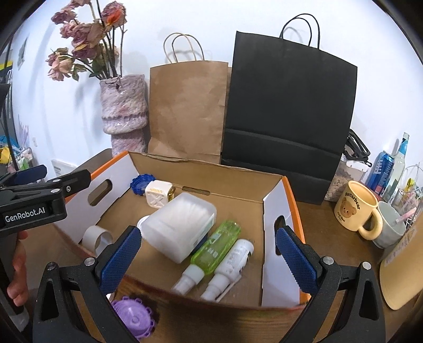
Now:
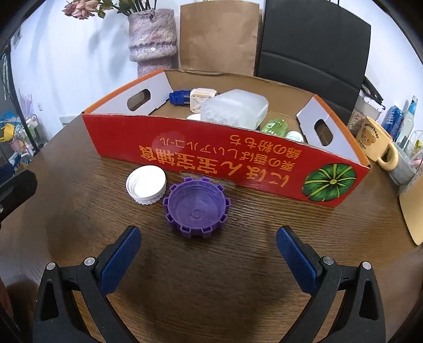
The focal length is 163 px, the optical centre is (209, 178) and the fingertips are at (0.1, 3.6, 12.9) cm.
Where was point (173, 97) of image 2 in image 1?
[134, 187]
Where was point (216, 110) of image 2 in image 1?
[153, 232]
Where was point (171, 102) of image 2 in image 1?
[133, 190]
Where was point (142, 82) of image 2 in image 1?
[104, 171]
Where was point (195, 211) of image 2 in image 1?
[134, 319]
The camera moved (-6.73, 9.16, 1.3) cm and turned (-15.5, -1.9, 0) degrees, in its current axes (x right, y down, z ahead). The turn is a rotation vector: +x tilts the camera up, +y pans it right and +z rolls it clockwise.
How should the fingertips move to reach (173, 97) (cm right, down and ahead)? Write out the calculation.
In image 1: (134, 187)
Lens distortion: too large to triangulate
Depth by eye ≈ 27.9 cm
Right of the camera ≈ -6.8 cm
Down from the camera ≈ -15.5 cm
Offset = (right, down, depth) - fingertips = (-6.8, -15.5, 27.9) - (0.1, 3.6, 12.9) = (-6.9, -19.1, 15.0) cm
Between the fingers? no
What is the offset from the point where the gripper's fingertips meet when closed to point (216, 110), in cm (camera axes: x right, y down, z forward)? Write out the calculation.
In image 1: (153, 232)
Lens distortion: too large to triangulate
Depth by eye ≈ 17.5 cm
Right of the camera ≈ 0.8 cm
Down from the camera ≈ -7.8 cm
Offset = (right, down, depth) - fingertips = (0.8, -7.8, 17.5) - (0.1, 3.6, 12.9) = (0.7, -11.4, 4.6) cm
Between the fingers? no
